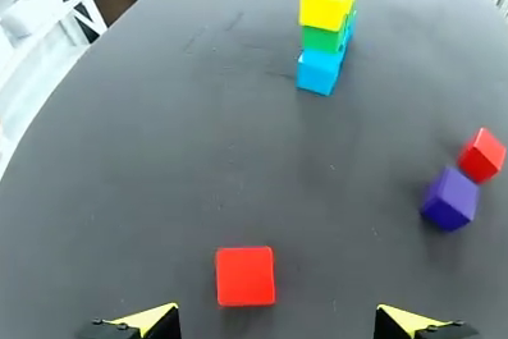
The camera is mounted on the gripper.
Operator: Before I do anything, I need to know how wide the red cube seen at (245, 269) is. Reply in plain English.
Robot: The breadth of the red cube seen at (245, 269) is about 30 millimetres.
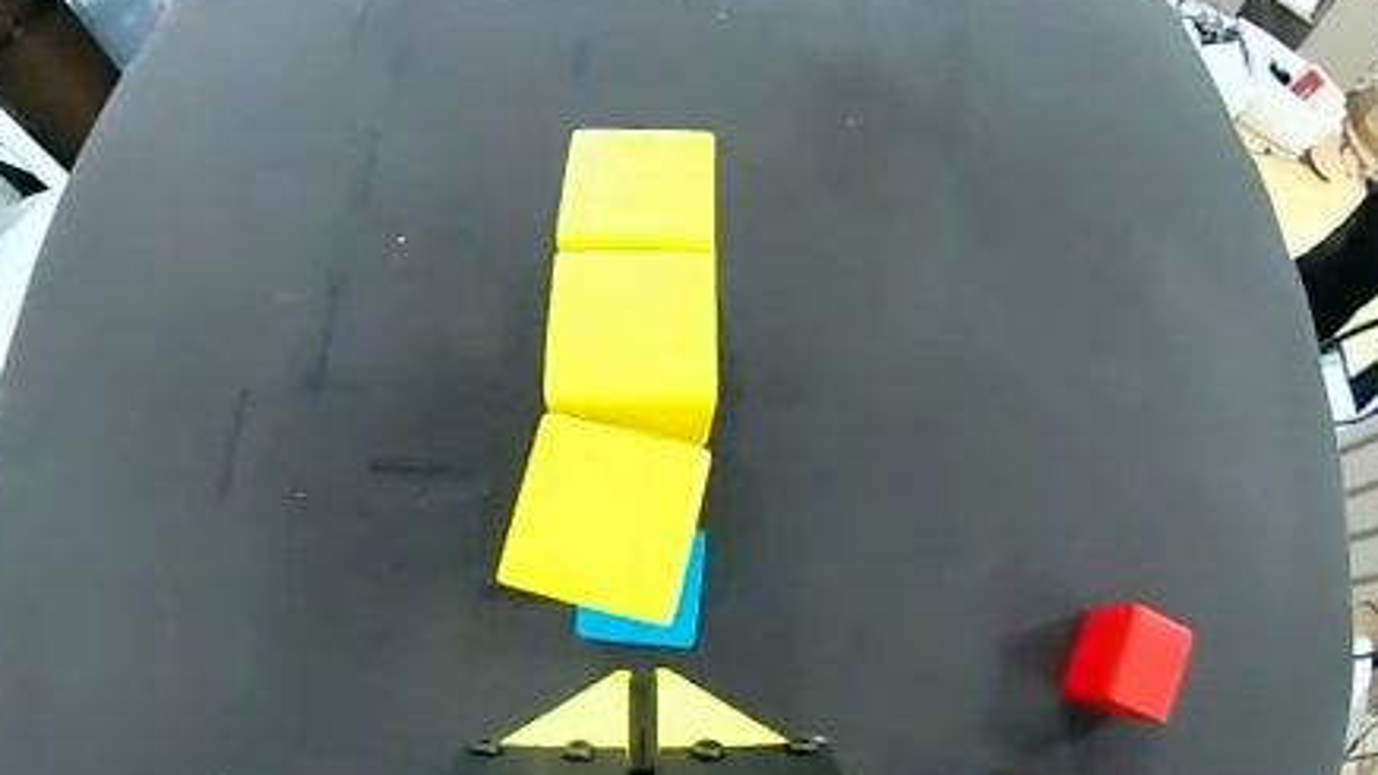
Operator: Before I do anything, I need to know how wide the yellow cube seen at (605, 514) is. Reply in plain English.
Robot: The breadth of the yellow cube seen at (605, 514) is about 30 millimetres.
